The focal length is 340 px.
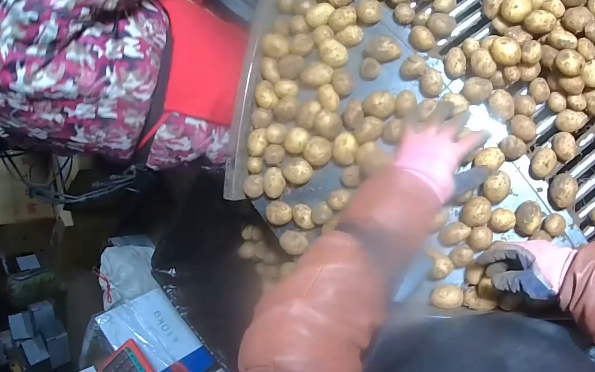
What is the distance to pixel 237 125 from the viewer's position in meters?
0.636

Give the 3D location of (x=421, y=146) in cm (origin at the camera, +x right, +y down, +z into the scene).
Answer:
(17.0, -5.7, 44.9)

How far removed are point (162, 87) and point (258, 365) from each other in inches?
17.90

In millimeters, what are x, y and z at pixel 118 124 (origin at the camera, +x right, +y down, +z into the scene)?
(-288, -100, 476)

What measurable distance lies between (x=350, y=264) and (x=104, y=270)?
4.071 ft

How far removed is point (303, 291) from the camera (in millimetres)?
305

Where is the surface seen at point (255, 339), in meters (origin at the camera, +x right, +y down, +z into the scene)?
(-0.045, 0.134, 0.284)

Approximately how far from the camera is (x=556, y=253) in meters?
0.303

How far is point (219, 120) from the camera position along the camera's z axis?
25.10 inches

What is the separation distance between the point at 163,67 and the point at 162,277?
0.476 meters

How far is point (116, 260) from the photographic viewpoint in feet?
3.764

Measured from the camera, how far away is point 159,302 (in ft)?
3.197

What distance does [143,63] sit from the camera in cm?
45.4

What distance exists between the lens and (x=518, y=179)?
0.450m

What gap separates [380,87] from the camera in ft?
1.801
